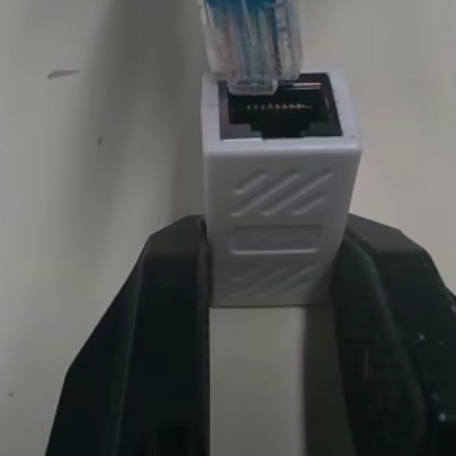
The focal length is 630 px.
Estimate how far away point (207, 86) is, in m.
0.087
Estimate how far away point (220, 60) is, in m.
0.081
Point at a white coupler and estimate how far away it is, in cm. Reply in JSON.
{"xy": [278, 193], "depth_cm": 8.2}
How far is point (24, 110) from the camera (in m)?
0.129
